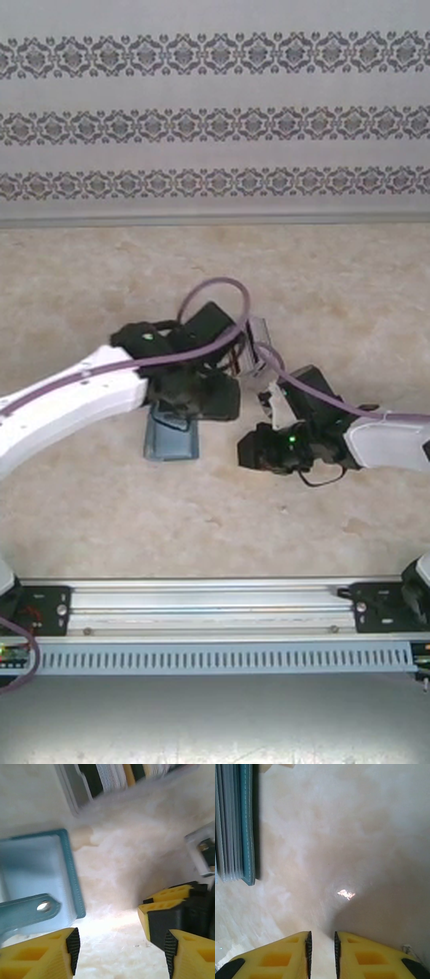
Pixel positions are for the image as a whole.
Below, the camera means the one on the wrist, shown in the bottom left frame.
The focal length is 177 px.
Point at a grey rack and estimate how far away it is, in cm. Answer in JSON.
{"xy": [70, 791], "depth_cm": 18.9}
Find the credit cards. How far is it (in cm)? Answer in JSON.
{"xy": [115, 776], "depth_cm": 14.3}
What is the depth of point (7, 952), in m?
0.065
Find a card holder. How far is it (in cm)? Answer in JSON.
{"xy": [30, 885], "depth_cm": 18.3}
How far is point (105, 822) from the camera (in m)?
0.203
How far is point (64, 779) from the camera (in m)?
0.186
